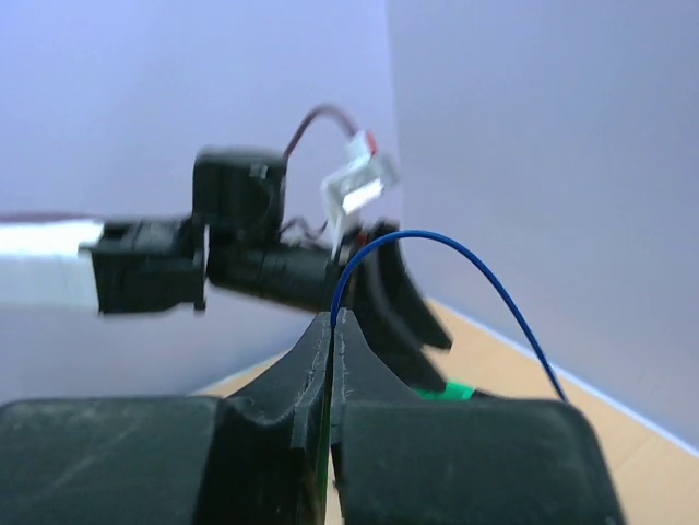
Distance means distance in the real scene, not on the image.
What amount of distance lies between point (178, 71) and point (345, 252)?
49.4 cm

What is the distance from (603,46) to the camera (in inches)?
19.22

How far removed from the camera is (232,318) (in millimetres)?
812

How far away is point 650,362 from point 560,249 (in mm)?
190

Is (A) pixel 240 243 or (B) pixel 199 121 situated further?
(B) pixel 199 121

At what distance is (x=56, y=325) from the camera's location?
65.0cm

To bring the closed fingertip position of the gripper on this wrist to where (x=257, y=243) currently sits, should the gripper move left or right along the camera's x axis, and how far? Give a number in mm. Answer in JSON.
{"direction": "left", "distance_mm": 64}

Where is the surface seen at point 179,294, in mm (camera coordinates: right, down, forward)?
(-125, 21, 313)

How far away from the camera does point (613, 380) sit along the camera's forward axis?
0.635 m

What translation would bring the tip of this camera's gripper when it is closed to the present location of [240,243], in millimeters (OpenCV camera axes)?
(-76, -35, 169)

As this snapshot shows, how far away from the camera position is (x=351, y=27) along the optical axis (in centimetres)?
75.1

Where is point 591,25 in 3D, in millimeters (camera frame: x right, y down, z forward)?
(276, -276, 491)

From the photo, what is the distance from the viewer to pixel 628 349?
23.54 inches

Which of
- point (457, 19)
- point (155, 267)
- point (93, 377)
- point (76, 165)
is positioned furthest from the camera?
point (93, 377)

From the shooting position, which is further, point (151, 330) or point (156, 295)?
point (151, 330)

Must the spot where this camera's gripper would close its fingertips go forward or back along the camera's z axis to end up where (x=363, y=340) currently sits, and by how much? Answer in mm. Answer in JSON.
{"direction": "back", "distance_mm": 36}

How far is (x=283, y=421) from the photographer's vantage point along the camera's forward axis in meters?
0.043

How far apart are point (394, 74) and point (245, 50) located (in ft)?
0.930

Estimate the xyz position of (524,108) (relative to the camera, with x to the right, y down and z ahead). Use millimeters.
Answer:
(244, -220, 603)

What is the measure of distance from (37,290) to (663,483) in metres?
0.689

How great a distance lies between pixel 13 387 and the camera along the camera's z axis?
64.7 centimetres

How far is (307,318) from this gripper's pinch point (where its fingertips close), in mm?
769

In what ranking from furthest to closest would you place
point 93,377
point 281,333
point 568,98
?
point 281,333 > point 93,377 > point 568,98

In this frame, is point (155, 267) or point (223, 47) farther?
point (223, 47)

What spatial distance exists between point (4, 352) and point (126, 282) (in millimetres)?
492

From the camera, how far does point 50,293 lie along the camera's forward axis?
0.968 feet

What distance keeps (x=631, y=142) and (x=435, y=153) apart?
34.2 centimetres
